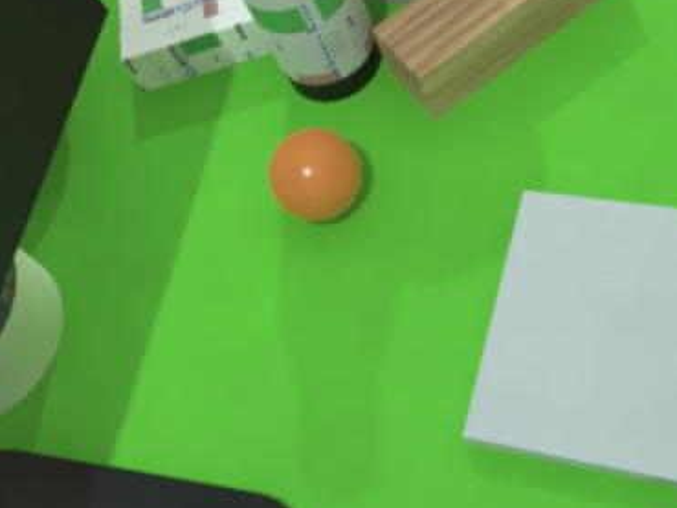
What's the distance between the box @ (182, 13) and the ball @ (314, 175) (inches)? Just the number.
5.3
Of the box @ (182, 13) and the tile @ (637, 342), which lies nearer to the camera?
tile
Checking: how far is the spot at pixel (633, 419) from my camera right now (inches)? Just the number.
15.8
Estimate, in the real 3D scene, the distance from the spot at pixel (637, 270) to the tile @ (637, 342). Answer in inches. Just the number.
1.2
